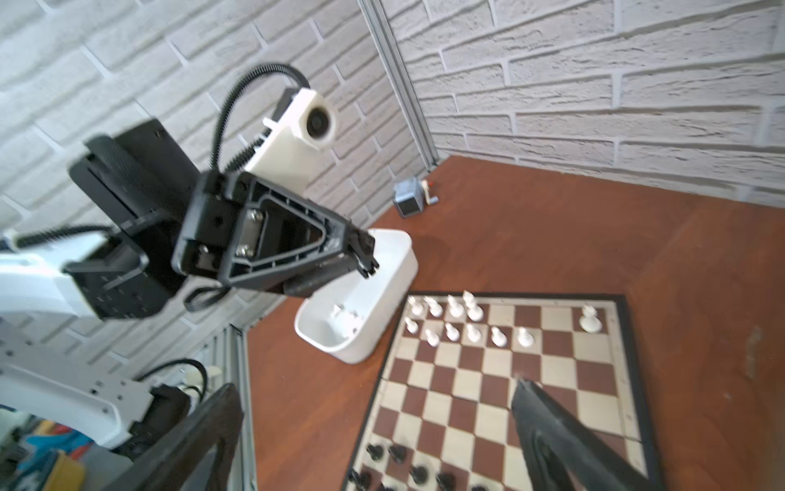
Q1. Robot self-check: advance 3.9 inches in gripper direction; still short of the white men at [472, 334]?
[1] Yes
[2] No
A1. 1

Q2. left or right for the white men at [472, 334]
[1] left
[2] right
A2. 2

